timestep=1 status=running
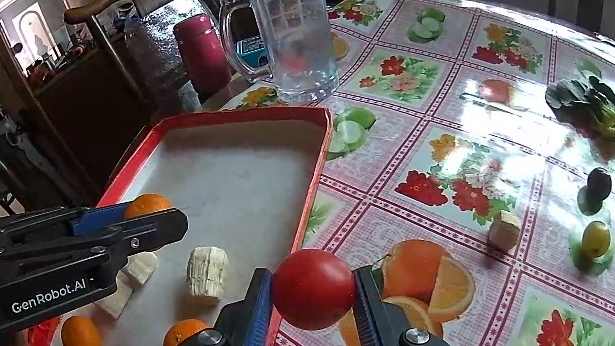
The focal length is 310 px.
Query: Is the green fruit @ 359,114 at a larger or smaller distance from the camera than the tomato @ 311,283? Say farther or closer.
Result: Farther
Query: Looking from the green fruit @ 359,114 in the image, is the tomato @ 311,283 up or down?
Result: Down
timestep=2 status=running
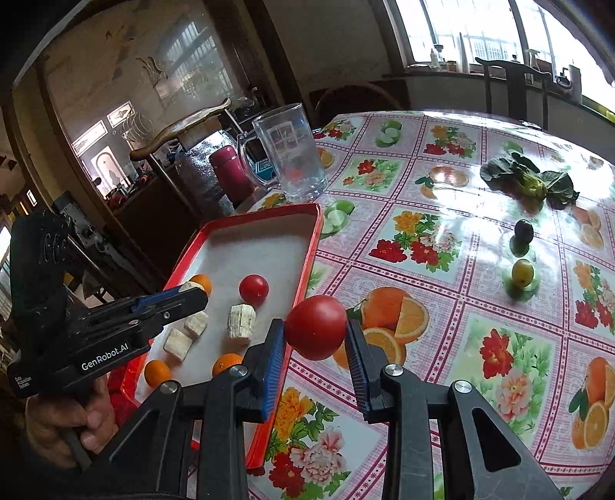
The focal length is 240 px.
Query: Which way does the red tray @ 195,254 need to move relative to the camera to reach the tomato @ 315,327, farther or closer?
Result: Closer
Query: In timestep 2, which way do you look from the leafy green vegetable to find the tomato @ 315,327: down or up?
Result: Down
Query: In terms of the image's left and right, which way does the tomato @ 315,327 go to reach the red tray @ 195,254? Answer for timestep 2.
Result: Left
